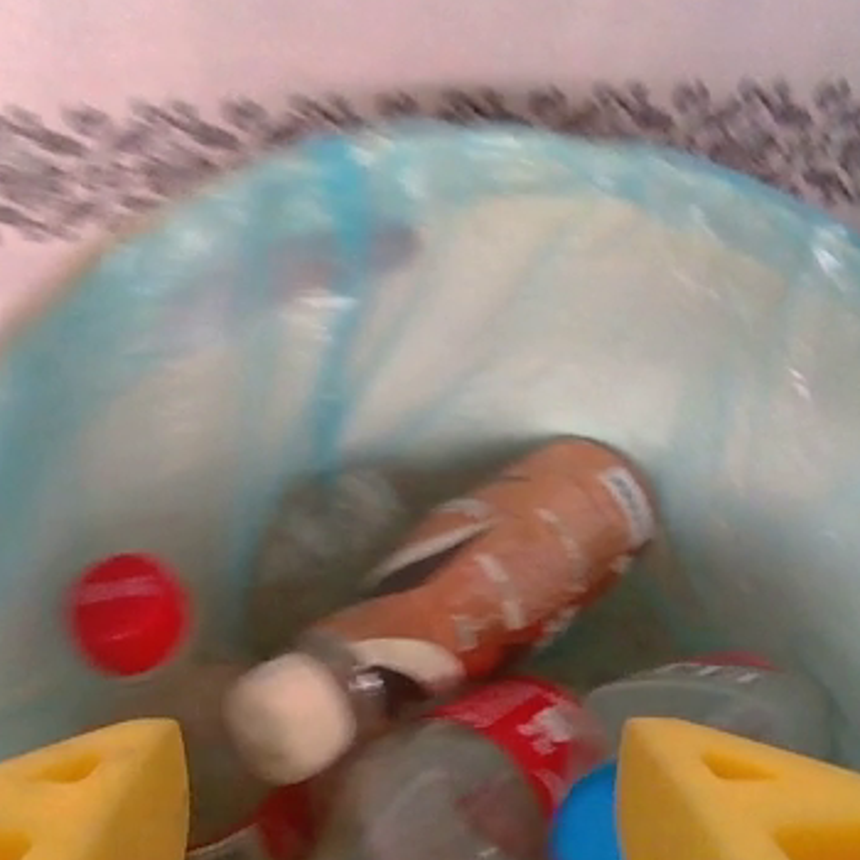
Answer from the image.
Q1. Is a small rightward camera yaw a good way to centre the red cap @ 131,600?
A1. no

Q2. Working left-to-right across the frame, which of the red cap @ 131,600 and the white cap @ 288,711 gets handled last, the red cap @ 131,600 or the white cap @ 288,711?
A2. the white cap

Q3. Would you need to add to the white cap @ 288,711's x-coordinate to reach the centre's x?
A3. yes

